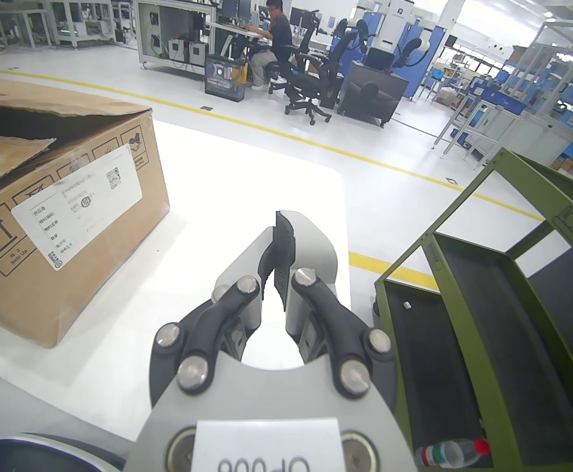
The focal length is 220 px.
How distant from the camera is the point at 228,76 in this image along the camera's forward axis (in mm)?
2538

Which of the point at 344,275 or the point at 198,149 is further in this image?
the point at 198,149

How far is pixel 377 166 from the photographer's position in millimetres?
2153

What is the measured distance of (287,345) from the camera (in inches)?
9.99

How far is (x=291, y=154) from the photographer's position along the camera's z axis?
6.458 feet

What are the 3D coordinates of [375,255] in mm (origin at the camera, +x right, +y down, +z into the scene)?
(610, 165, 1308)

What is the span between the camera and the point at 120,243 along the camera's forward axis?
267 mm

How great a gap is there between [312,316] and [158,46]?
4.247 m

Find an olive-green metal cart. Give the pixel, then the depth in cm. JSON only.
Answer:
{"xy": [452, 285], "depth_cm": 58.5}

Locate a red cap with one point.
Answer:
(481, 447)

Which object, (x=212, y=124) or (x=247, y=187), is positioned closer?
(x=247, y=187)

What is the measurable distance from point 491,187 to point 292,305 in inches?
141.52

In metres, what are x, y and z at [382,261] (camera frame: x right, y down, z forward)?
(0.647, 0.196, 1.289)

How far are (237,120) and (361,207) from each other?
5.253ft

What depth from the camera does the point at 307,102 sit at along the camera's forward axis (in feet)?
8.552

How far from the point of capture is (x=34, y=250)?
16.4 cm

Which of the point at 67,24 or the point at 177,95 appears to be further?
the point at 67,24

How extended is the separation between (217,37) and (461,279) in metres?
3.519

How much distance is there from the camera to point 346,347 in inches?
2.53
